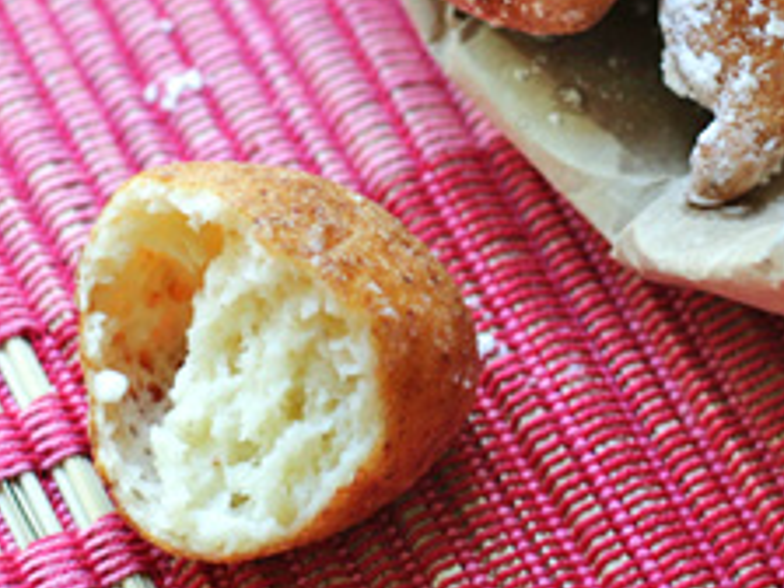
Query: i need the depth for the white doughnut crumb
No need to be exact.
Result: approx. 0.29m
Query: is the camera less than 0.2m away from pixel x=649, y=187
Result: no
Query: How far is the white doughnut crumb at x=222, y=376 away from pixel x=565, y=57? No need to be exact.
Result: approx. 0.06m
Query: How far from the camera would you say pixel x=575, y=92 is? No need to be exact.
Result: approx. 0.31m
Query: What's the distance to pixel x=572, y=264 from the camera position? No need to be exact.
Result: approx. 0.31m
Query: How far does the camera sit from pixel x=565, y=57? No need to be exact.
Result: approx. 0.31m
